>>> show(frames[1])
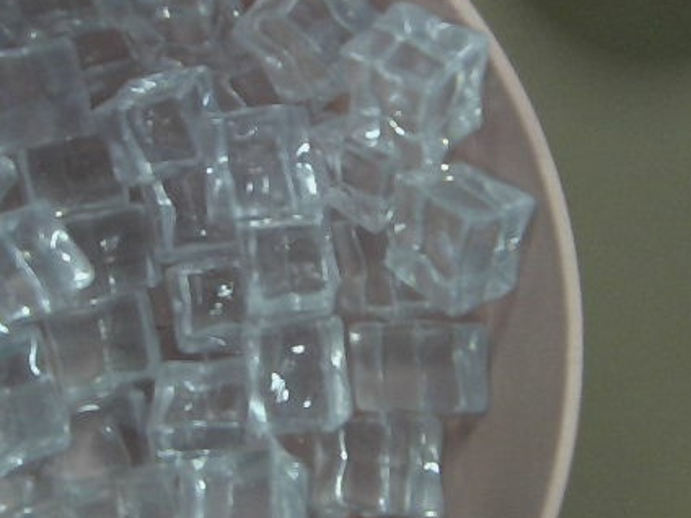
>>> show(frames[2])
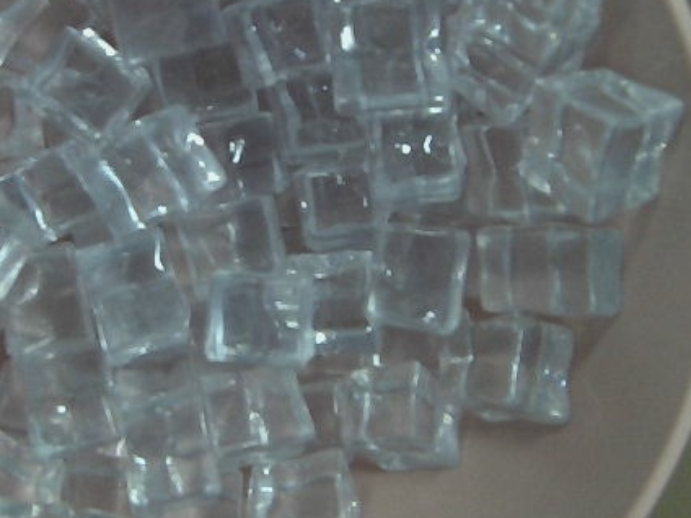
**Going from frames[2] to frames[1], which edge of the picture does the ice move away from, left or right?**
right

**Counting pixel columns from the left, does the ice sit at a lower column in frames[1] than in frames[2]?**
yes

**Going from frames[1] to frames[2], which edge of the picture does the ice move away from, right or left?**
left

